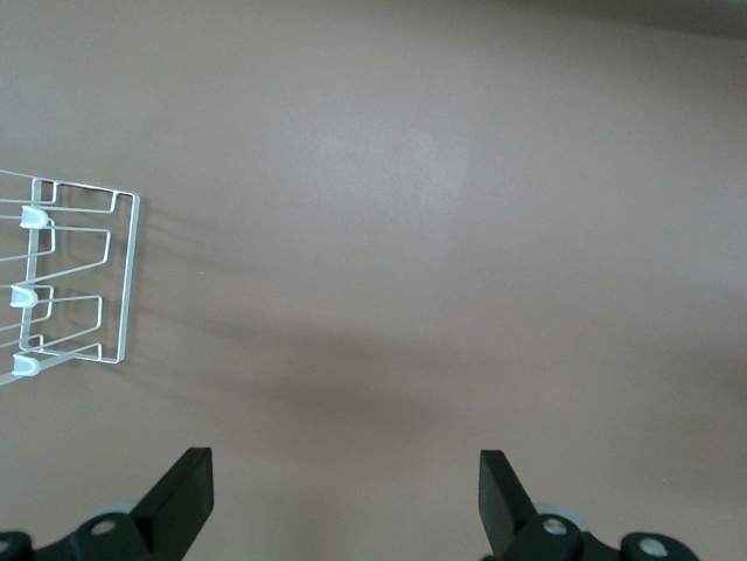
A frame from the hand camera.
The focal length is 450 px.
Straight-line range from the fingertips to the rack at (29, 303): 0.439 metres.
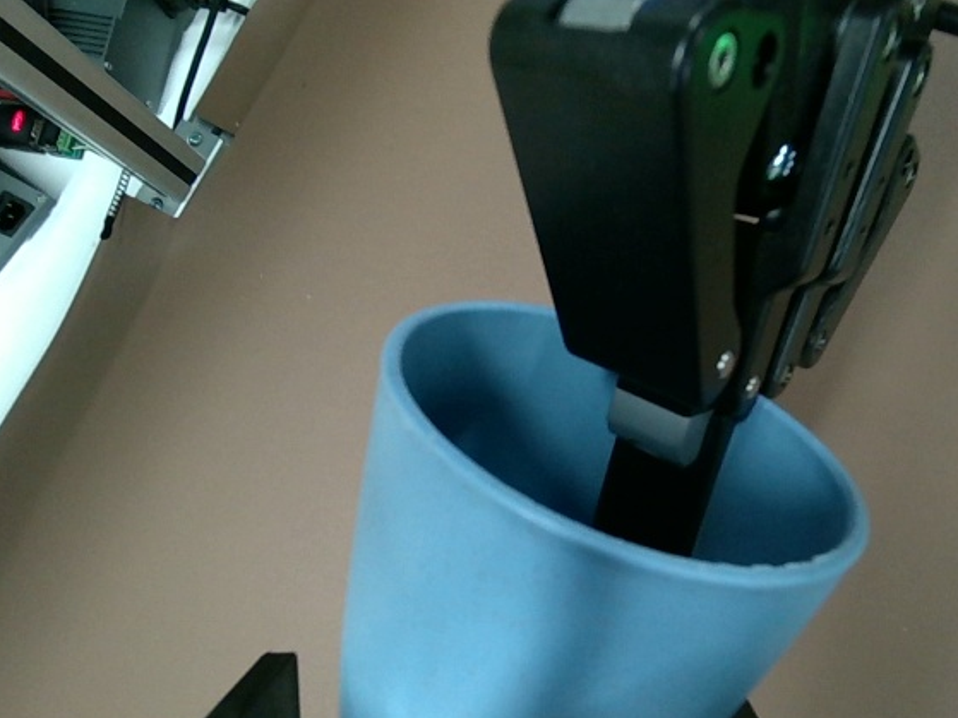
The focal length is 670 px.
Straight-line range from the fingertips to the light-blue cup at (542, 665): 0.056 metres.
